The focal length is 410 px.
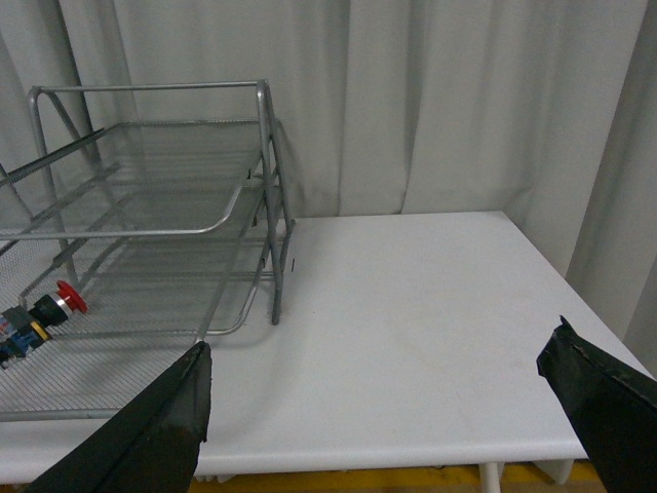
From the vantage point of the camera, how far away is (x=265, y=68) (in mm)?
610

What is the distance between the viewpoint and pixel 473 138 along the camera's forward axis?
0.69 meters

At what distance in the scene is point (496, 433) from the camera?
365 millimetres

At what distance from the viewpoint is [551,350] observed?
9.8 cm

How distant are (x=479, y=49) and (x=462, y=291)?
1.173ft

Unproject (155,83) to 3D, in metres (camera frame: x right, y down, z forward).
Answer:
(-0.265, -0.257, 0.621)

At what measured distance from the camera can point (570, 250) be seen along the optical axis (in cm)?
70.6

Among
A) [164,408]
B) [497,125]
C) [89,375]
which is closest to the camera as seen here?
[164,408]

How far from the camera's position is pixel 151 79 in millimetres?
618

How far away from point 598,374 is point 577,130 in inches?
26.06

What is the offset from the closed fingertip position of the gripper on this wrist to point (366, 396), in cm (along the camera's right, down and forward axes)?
(3.0, 12.3, 30.9)

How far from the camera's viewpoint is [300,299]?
553 millimetres

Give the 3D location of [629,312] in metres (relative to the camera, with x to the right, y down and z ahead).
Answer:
(0.524, 0.107, 0.705)

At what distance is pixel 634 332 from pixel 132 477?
2.895 ft

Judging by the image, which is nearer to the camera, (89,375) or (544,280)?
(89,375)

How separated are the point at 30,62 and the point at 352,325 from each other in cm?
59.5

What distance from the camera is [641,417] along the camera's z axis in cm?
7.3

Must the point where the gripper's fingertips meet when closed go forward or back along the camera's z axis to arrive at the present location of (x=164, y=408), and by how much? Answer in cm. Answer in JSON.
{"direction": "back", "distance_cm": 2.4}

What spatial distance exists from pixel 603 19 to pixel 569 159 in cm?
19.3

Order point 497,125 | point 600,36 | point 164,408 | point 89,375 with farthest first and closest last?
point 497,125, point 600,36, point 89,375, point 164,408

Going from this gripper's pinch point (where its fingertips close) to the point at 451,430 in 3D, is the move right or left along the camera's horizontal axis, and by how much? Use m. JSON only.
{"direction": "right", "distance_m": 0.103}

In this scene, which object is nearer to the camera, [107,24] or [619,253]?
[107,24]

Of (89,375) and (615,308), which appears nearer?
(89,375)

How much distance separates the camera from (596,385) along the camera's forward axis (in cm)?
8.2

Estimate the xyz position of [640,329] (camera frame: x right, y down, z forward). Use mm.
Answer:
(548, 137, 713)

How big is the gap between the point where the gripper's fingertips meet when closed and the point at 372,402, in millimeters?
329

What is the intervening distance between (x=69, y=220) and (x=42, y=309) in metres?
0.12
